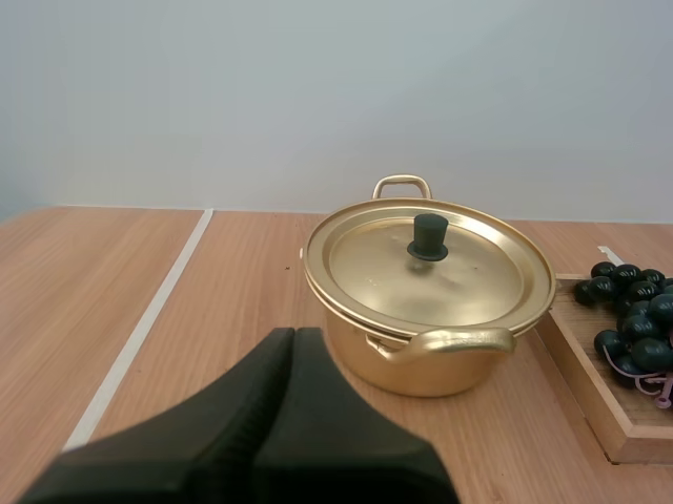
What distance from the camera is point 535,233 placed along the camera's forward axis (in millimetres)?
480

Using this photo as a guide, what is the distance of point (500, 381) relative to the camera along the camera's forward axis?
0.289 metres

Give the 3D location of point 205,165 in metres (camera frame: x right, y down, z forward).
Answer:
(-0.159, -0.099, 0.469)

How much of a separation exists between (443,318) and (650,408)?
6.12 inches

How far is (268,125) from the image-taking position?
444 millimetres

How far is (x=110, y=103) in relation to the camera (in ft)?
1.410

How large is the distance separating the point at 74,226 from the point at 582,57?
1.858ft

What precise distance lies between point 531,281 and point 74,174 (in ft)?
1.633

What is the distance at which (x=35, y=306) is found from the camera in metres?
0.335

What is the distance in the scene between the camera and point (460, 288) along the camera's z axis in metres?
0.259

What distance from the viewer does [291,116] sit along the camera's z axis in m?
0.438

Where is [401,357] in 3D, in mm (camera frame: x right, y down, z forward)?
(31, 58, 221)

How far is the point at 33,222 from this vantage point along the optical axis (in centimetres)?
45.5

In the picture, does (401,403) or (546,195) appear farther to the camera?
(546,195)

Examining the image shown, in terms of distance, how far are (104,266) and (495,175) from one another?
42.8cm

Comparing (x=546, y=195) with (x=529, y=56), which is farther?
(x=546, y=195)

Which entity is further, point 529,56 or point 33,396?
point 529,56
